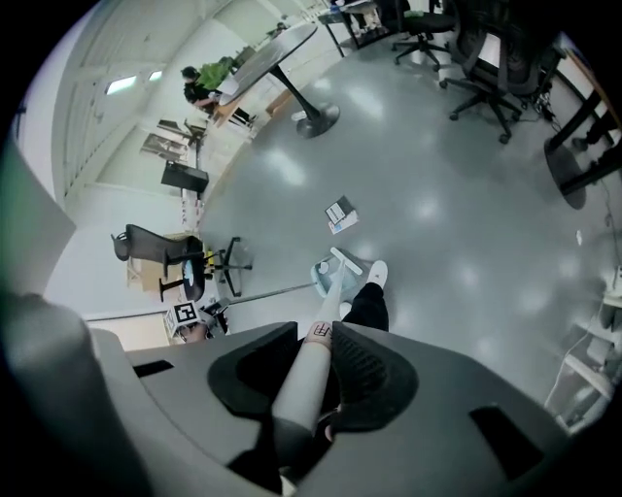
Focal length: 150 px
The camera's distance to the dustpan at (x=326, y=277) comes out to 1032 millimeters.
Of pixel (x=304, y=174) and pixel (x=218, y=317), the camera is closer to pixel (x=218, y=317).
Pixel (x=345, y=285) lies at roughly 959 millimeters from the camera.
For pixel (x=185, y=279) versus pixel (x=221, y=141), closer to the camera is pixel (x=185, y=279).
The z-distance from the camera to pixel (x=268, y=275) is 1347 millimeters.
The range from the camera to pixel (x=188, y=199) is 2755 millimeters.
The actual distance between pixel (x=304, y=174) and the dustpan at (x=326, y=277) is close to 877 millimeters.
